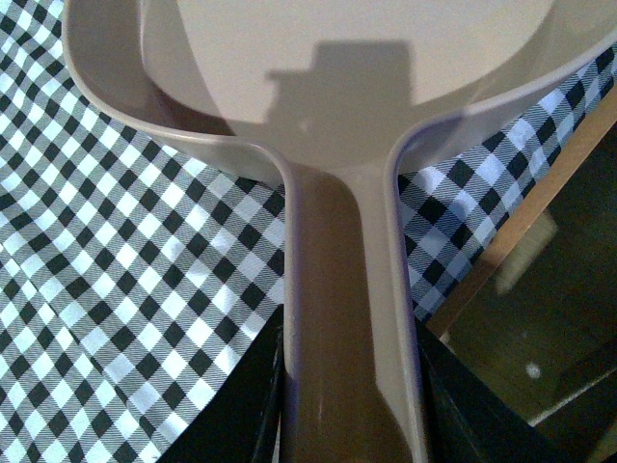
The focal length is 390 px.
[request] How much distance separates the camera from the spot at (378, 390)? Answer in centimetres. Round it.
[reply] 9 cm
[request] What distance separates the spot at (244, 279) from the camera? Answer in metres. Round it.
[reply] 0.18 m
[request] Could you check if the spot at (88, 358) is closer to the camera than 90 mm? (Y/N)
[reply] N
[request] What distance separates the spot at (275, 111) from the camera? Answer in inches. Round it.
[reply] 7 in
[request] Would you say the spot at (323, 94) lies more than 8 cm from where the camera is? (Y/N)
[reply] Y
